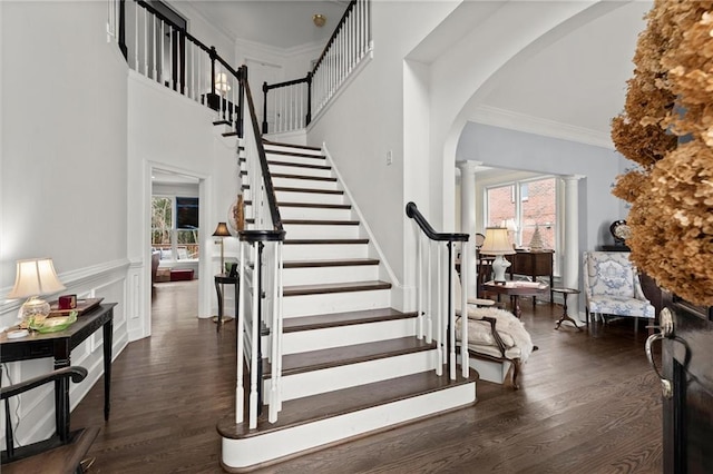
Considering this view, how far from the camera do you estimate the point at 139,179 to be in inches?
154

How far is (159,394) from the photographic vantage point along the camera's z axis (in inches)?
103

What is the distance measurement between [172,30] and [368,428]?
5.91 metres

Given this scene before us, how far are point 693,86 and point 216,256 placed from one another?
5412 mm

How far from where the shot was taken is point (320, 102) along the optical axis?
18.0 feet

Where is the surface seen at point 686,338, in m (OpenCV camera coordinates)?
(0.83, 0.26, 0.86)

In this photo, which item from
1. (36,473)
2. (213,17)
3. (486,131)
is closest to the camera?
(36,473)

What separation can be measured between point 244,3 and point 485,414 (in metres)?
7.25

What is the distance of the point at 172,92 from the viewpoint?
4305mm

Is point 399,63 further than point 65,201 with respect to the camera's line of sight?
Yes

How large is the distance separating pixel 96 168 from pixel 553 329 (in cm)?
541

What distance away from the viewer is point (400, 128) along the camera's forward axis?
9.63 ft

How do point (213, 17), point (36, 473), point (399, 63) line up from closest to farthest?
1. point (36, 473)
2. point (399, 63)
3. point (213, 17)

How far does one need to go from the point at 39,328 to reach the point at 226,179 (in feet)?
12.0

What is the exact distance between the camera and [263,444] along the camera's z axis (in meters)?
1.79

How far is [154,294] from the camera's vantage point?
7.14 metres

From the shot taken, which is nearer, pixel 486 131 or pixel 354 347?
pixel 354 347

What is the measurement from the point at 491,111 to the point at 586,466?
12.2 feet

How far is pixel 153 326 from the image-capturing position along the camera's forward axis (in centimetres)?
456

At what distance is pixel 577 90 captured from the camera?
12.0 feet

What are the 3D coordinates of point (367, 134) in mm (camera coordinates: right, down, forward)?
(112, -1091, 3619)

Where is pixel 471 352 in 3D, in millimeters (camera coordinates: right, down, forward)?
(990, 990, 2936)

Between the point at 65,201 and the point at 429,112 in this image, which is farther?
the point at 429,112
